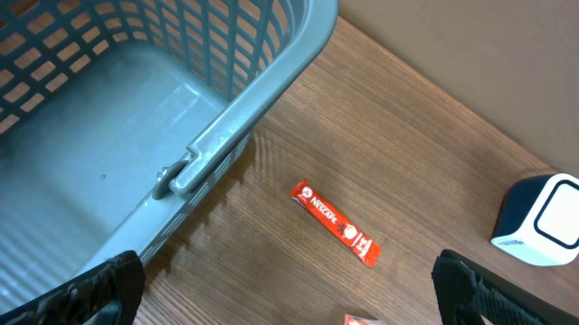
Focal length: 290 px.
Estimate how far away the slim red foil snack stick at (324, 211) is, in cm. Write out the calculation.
Physical size: about 15.6 cm
Endpoints: (296, 186), (377, 259)
Size in the image = sqrt((377 - 296)^2 + (259 - 186)^2) = 109 px
Depth = focal length * physical size / size in the image = 290 * 15.6 / 109 = 41.5 cm
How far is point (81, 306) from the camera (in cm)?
6.8
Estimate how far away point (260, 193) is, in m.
0.42
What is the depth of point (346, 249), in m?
0.42
